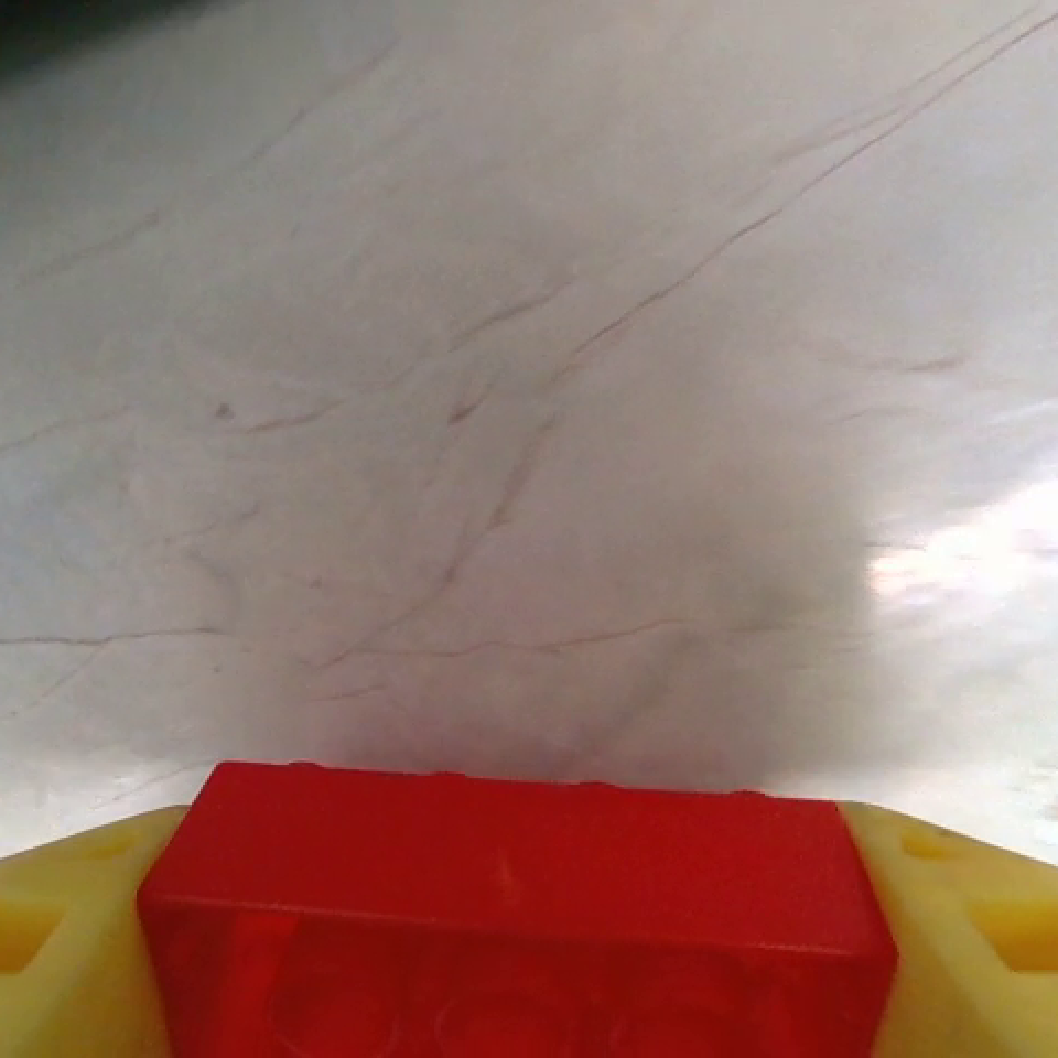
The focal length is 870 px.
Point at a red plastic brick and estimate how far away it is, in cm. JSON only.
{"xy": [333, 913], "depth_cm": 7.3}
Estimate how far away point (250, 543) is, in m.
0.096
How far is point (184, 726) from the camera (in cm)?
10.5
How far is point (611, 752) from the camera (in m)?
0.105
